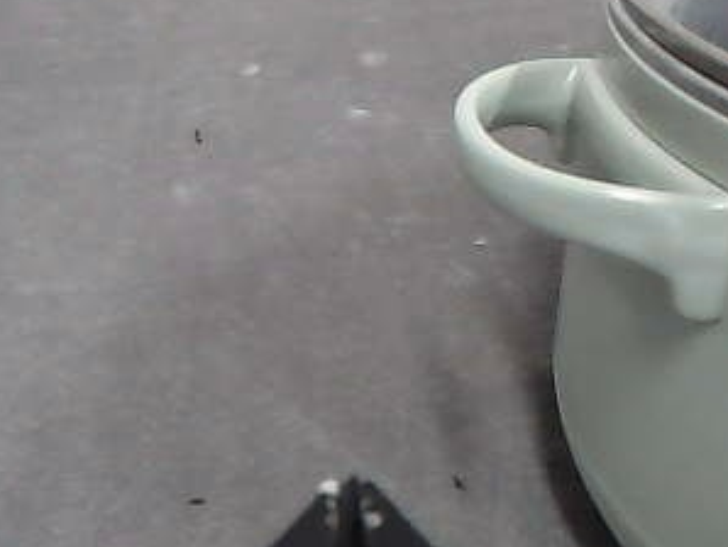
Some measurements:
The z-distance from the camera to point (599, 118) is 0.23 metres.
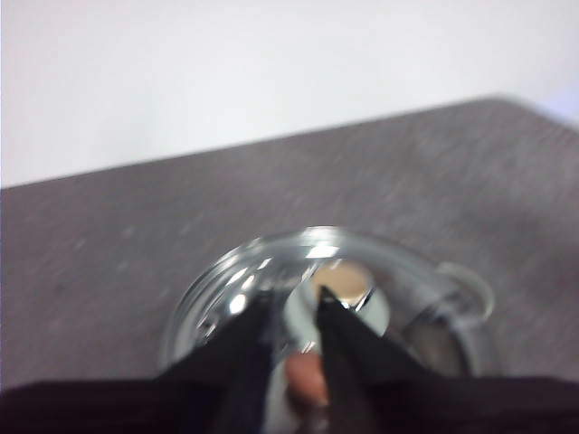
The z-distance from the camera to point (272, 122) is 0.83 metres.
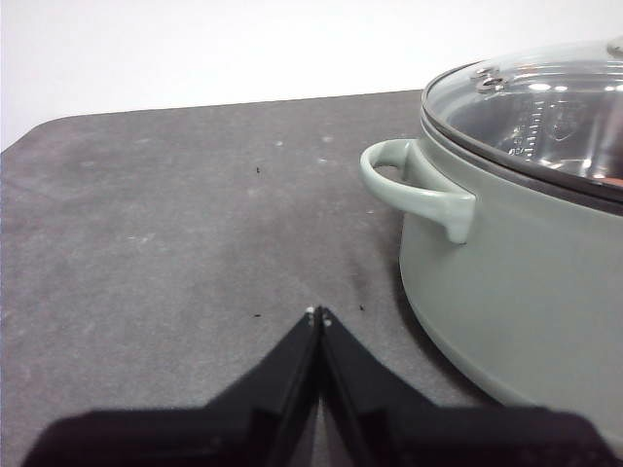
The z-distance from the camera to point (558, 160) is 0.33 metres.
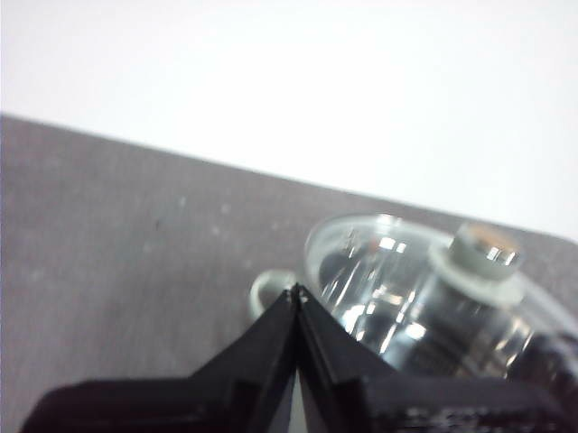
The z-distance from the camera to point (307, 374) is 0.10 metres.
